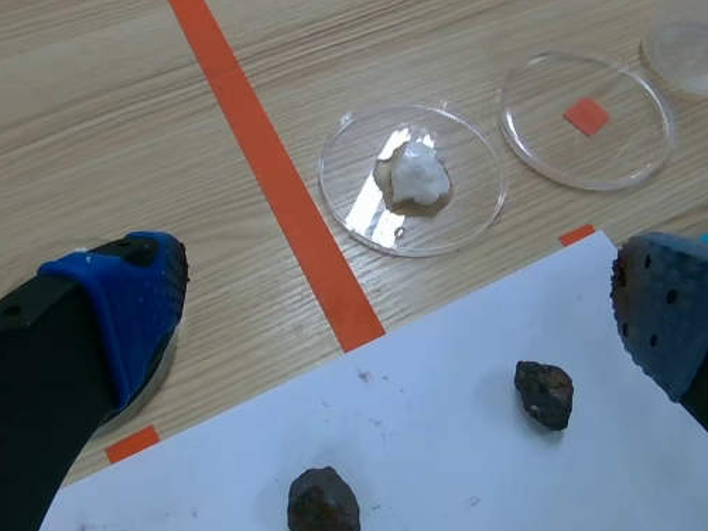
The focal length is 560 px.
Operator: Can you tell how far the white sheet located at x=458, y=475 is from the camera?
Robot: ~21.9 cm.
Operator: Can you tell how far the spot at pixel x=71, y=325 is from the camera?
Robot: ~8.3 cm.
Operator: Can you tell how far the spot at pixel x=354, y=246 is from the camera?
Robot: ~26.2 cm.
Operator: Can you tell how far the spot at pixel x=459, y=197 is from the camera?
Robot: ~27.6 cm.
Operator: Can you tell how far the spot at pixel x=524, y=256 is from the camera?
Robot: ~26.3 cm.
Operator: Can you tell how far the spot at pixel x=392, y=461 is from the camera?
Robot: ~22.0 cm.
